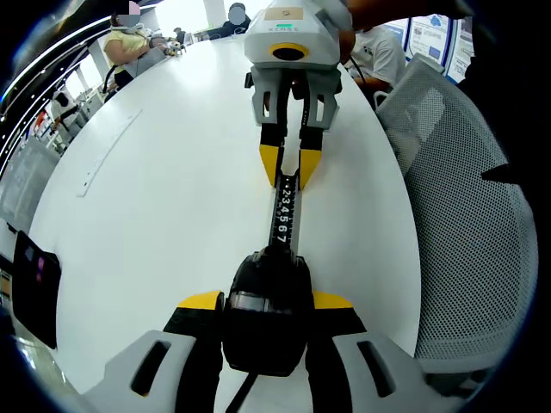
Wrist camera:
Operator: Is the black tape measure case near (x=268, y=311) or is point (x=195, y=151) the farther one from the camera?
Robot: point (x=195, y=151)
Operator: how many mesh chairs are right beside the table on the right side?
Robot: Just one
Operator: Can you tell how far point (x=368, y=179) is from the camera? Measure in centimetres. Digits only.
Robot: 21.2
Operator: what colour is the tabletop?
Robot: The tabletop is white.
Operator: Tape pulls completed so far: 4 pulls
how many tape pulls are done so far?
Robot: 4 pulls have been completed so far.
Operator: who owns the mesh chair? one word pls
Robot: Unknown
